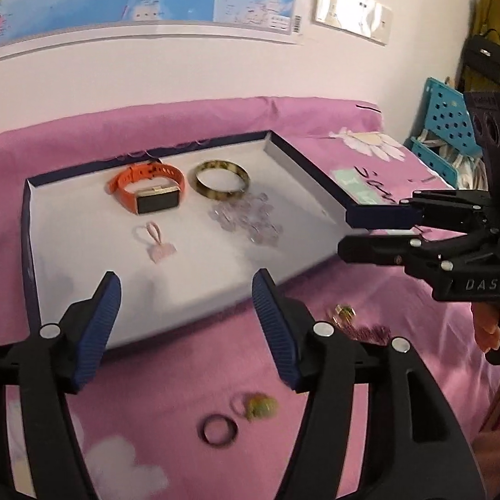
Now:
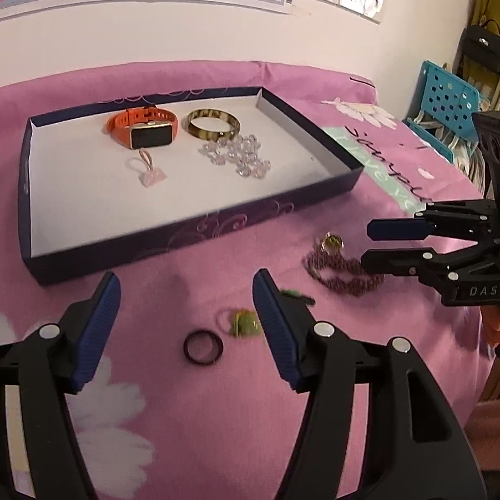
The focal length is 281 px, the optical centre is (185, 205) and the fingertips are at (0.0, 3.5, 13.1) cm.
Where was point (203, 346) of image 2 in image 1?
[219, 429]
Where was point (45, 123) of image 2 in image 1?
[44, 183]
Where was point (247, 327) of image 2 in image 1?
[260, 410]
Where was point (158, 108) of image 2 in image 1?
[163, 163]
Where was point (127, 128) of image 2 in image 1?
[131, 193]
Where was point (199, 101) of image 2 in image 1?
[205, 151]
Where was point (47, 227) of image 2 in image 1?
[55, 306]
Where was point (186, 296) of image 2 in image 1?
[201, 382]
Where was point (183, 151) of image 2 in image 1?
[192, 215]
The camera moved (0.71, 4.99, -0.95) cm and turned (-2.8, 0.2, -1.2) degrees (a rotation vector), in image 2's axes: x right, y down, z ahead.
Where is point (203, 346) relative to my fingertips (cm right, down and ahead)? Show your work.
In image 1: (219, 429)
Lens distortion: too large to triangulate
Depth by eye ≈ 14.4 cm
Right of the camera ≈ 1.0 cm
Down from the camera ≈ 8.0 cm
From the fingertips = (right, down, depth) − fingertips = (1.0, 8.0, 14.4) − (0.0, 3.5, 13.1) = (1.0, 4.5, 1.3) cm
Would the fingertips close on that exact spot? no
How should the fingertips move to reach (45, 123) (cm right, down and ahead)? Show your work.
In image 1: (44, 183)
Lens distortion: too large to triangulate
Depth by eye ≈ 26.4 cm
Right of the camera ≈ -15.0 cm
Down from the camera ≈ -8.7 cm
From the fingertips = (right, down, depth) − fingertips = (-15.0, -8.7, 26.4) − (0.0, 3.5, 13.1) = (-15.0, -12.2, 13.3) cm
Would the fingertips close on that exact spot? no
